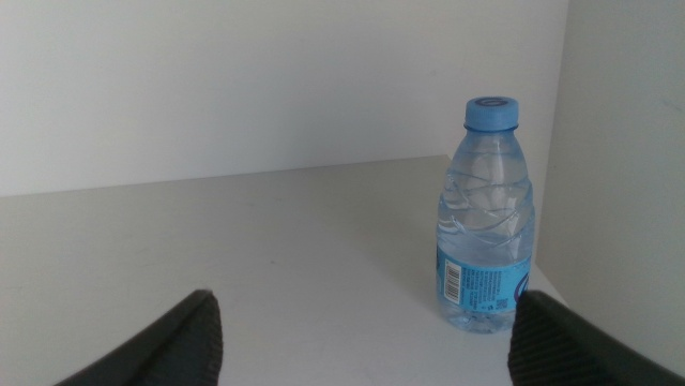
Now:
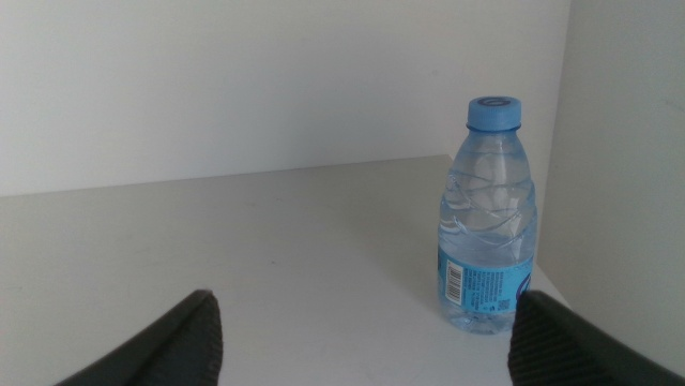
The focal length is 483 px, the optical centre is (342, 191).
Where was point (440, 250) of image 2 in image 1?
[438, 250]
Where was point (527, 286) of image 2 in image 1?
[525, 286]
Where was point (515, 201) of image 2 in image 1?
[513, 200]
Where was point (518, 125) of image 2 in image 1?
[515, 126]
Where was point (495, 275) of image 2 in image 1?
[493, 274]
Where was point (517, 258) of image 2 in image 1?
[515, 258]
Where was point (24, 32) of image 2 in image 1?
[23, 34]
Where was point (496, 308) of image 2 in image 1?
[494, 307]
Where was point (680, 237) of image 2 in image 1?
[677, 236]
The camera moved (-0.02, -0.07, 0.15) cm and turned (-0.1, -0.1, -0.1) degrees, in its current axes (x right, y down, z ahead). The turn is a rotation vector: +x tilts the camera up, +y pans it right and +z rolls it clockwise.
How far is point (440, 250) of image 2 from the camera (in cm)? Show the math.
In image 1: (438, 250)
Lens distortion: small
Corrected for the turn = (438, 250) rotated by (0.1, 0.1, 0.1) degrees = (439, 249)
Parallax in x = 439 - 440 = -1 px, too small to triangulate
Depth ≈ 35.1 cm
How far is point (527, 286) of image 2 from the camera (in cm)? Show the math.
In image 1: (525, 286)
Lens distortion: small
Corrected for the turn = (525, 286) rotated by (0.1, 0.1, 0.1) degrees = (526, 286)
Parallax in x = 526 - 527 = -1 px, too small to triangulate
Depth ≈ 34.4 cm
